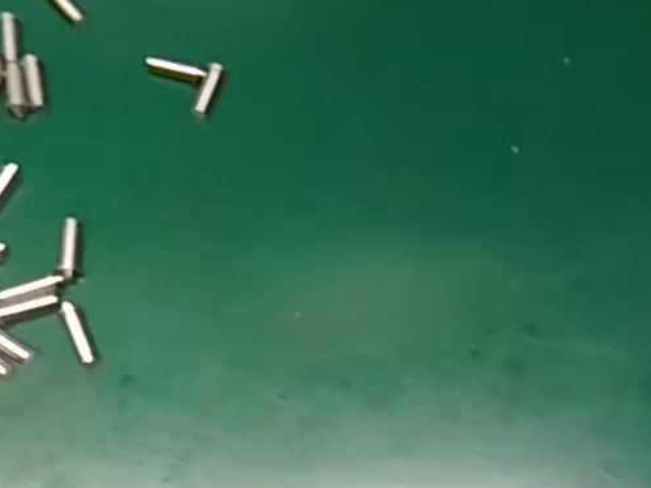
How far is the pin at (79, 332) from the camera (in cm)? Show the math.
Opposite edges: (65, 300), (91, 364)
True size ≈ 2.2 cm
Size in pixels = sqrt((91 - 65)^2 + (364 - 300)^2) = 69 px
Focal length ≈ 880 px
Depth = focal length * true size / size in pixels = 880 * 2.2 / 69 = 28.1 cm
